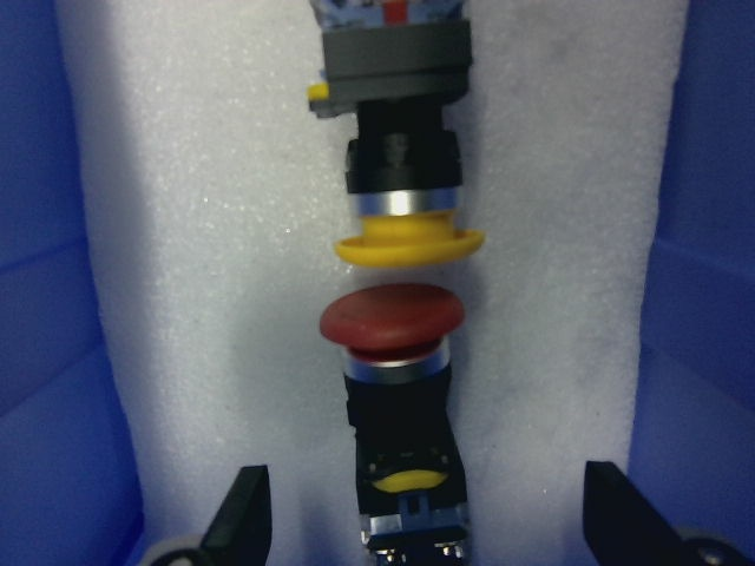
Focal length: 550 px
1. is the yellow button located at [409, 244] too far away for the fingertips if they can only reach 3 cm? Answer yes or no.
Yes
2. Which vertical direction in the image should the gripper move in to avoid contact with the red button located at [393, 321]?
Down
